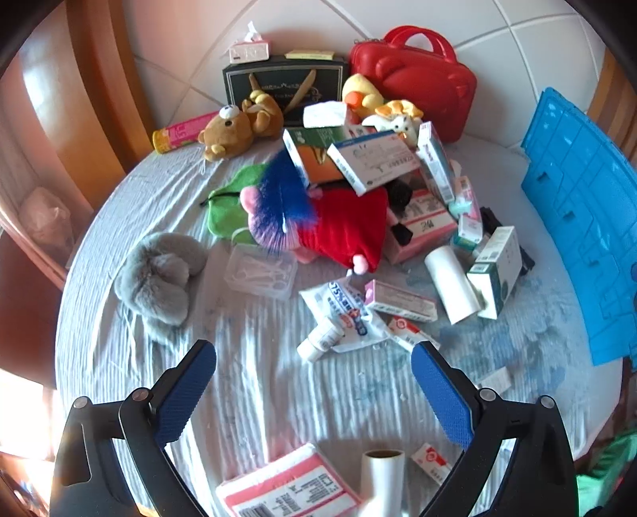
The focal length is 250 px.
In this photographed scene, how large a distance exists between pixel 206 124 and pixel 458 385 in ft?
2.161

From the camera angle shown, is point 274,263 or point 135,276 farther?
point 274,263

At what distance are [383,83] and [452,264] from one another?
400 millimetres

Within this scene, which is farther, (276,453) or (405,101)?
(405,101)

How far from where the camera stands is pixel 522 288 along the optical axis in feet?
1.046

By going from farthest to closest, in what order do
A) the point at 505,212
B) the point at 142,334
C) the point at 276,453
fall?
the point at 505,212 > the point at 142,334 > the point at 276,453

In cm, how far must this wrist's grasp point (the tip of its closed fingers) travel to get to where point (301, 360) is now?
15.9

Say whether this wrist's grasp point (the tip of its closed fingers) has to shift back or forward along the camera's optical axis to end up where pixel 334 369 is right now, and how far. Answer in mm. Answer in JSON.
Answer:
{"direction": "forward", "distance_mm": 138}

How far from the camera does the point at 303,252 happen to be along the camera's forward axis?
33.0cm

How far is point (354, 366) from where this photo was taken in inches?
10.65

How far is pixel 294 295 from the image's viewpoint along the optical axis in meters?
0.315

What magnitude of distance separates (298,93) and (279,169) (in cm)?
32.6

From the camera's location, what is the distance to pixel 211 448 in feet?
0.711

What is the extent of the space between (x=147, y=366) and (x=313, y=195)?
317mm

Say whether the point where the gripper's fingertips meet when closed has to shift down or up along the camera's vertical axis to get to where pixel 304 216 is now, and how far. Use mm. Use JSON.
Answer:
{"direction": "up", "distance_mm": 87}

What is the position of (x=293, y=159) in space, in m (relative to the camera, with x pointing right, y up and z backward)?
(-0.027, 0.137, -0.278)

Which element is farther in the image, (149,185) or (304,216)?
(149,185)

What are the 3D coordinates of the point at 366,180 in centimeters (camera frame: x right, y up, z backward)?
(5.9, 10.6, -26.7)

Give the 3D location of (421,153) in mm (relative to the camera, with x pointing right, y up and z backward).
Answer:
(145, 161, -283)

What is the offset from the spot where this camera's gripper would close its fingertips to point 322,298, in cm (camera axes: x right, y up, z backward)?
(0.9, 0.4, -15.7)

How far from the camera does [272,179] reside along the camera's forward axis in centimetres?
26.7

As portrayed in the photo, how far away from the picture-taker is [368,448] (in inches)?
8.67

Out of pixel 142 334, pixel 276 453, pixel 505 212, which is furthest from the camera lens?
pixel 505 212

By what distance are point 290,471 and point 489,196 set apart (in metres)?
0.607

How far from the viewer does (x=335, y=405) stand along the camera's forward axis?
24.7 centimetres

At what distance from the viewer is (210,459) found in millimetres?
209

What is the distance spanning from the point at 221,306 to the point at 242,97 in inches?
19.14
